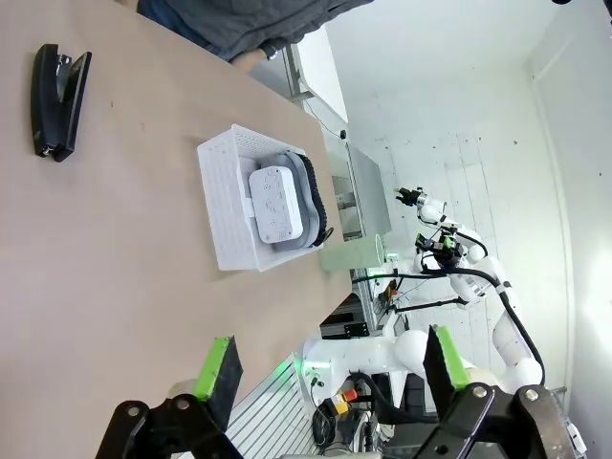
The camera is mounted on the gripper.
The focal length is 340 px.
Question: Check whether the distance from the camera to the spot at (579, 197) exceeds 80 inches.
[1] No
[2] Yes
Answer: 2

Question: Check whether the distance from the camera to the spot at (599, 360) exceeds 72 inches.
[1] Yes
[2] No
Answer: 1

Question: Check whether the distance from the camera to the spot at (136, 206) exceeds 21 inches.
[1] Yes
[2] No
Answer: 2

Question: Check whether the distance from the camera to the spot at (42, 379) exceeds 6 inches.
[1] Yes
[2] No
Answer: 1

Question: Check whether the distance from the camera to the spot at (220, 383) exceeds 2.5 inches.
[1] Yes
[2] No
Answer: 1

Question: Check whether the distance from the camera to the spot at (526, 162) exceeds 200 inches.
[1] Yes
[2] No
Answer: 2

